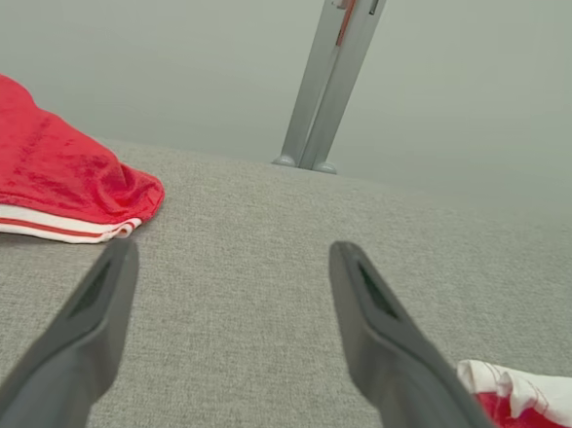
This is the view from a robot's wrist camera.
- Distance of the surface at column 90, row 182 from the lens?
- 280 millimeters
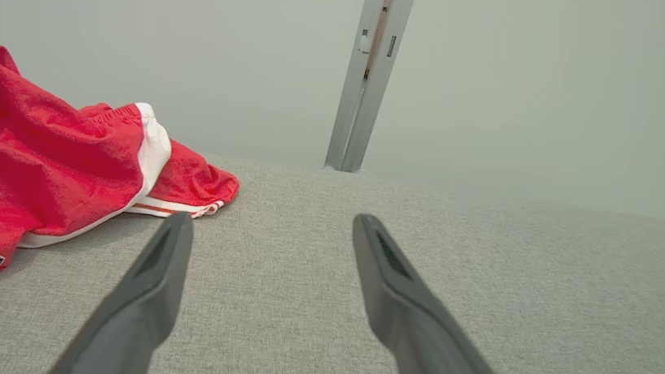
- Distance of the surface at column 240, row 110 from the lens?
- 738 millimeters
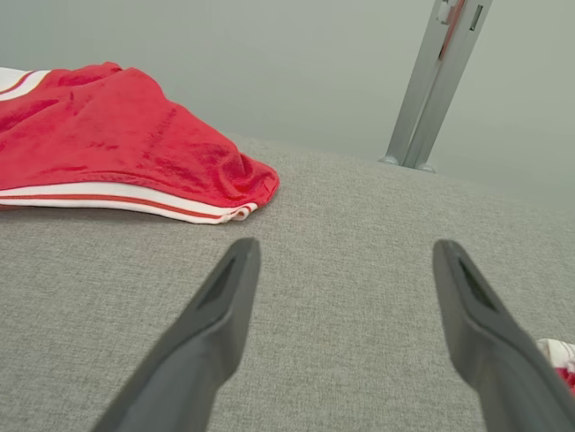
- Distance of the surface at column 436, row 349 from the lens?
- 229 millimeters
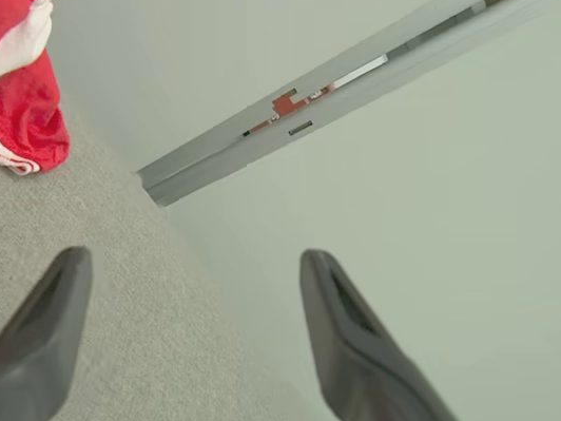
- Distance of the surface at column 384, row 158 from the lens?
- 790 millimeters
